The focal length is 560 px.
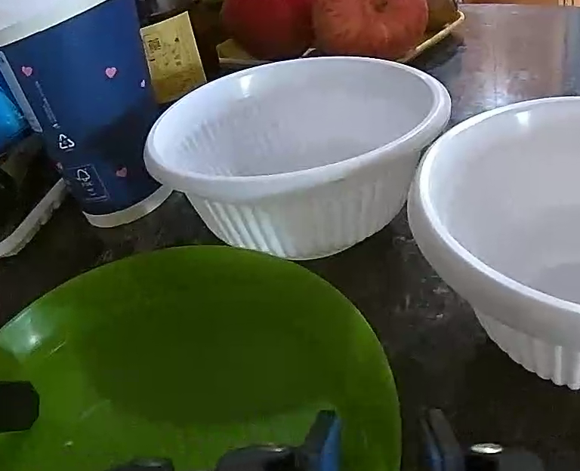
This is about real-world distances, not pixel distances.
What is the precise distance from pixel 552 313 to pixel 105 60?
0.726 feet

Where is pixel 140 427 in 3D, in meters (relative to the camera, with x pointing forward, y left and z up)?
(0.180, 0.053, -0.064)

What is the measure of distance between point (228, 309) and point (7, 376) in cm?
9.8

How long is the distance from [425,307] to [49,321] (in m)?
0.155

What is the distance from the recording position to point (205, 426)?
16.7 centimetres

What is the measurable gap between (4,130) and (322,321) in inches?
8.77

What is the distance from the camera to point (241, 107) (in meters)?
0.267

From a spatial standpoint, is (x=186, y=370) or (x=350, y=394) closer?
(x=350, y=394)

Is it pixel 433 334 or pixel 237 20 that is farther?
pixel 237 20

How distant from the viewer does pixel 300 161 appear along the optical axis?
0.898ft

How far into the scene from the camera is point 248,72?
0.270 meters

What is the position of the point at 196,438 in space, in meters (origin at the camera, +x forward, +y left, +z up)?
(0.163, 0.030, -0.061)

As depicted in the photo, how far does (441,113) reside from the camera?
202mm

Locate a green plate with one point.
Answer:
(158, 349)

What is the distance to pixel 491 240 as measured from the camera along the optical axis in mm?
179

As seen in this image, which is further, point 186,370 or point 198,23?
point 198,23

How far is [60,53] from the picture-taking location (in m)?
0.233

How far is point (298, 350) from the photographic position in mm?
191
